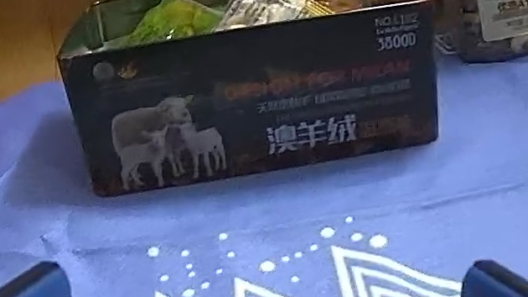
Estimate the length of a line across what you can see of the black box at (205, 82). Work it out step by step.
Actual size ≈ 19.4 cm
Edge pixels: (69, 103), (433, 47)
Size in the image = √((433 − 69)² + (103 − 47)²) = 368 px
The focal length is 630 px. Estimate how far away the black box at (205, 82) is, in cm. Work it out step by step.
Distance from the camera = focal length × actual size / size in the image = 630 × 19.4 / 368 = 33.2 cm
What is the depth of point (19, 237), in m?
0.302
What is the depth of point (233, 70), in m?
0.316
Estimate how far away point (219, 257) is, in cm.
27.9
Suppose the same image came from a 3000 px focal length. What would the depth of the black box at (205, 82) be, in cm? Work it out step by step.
Distance from the camera = focal length × actual size / size in the image = 3000 × 19.4 / 368 = 158.2 cm
